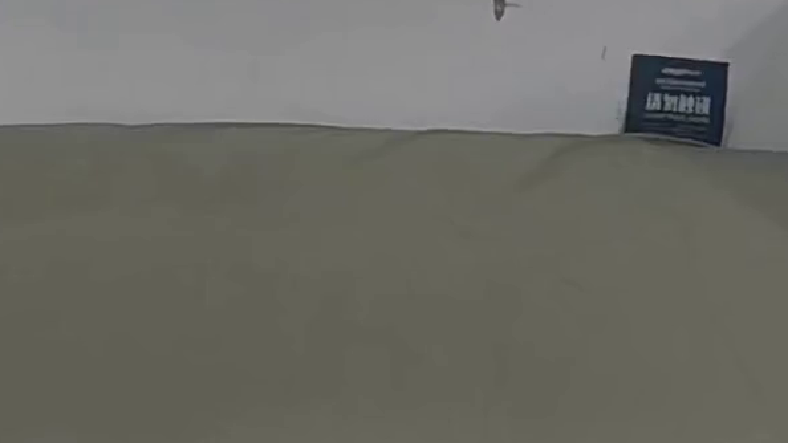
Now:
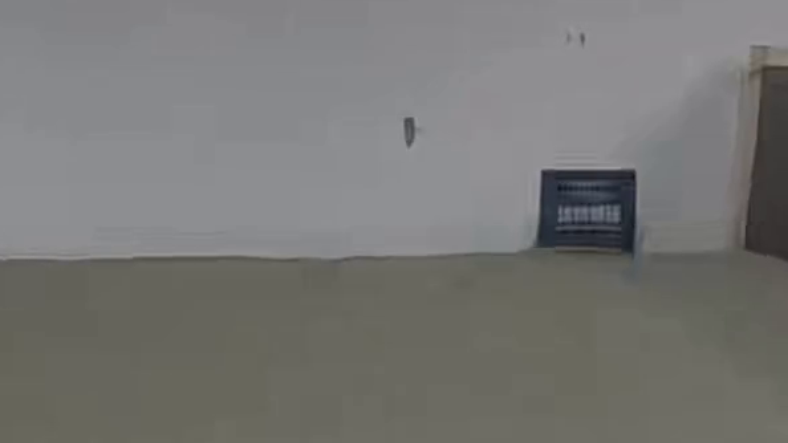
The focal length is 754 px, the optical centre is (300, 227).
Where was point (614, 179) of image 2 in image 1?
[706, 70]
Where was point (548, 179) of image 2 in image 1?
[639, 64]
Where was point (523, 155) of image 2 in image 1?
[614, 38]
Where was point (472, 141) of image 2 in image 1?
[561, 21]
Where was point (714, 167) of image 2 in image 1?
out of view
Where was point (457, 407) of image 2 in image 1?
[539, 287]
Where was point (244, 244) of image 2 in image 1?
[323, 115]
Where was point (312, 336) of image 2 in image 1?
[392, 207]
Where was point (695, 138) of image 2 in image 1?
out of view
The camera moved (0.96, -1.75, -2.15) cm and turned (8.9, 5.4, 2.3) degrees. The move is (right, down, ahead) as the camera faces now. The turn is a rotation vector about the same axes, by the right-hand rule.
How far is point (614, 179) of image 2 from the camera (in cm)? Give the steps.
Match in image 1: (706, 70)
Lens distortion: too large to triangulate
Depth by eye ≈ 117.9 cm
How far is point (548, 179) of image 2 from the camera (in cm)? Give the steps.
Match in image 1: (639, 64)
Lens distortion: too large to triangulate
Depth by eye ≈ 117.1 cm
